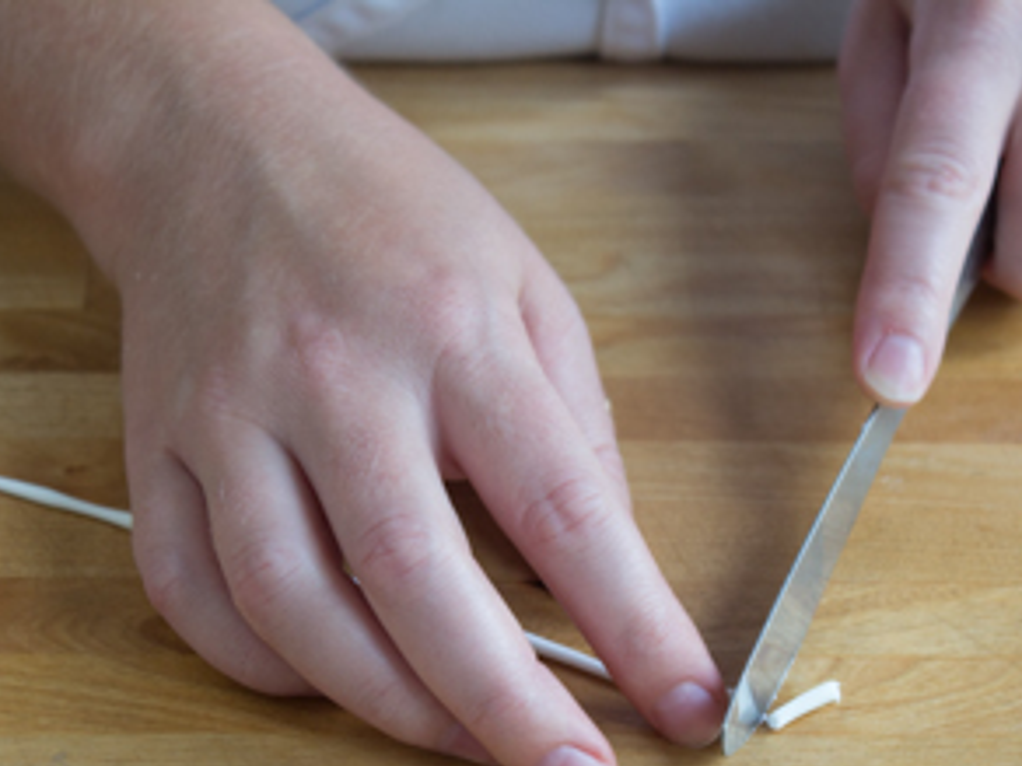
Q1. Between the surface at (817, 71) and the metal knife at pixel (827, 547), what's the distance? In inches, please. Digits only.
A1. 6

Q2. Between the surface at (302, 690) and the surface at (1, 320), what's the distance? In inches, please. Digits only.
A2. 4

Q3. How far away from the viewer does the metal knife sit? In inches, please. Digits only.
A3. 13

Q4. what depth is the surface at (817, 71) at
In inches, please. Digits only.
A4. 17

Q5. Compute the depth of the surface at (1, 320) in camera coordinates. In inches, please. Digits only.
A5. 15

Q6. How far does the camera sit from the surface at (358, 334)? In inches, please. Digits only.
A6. 13

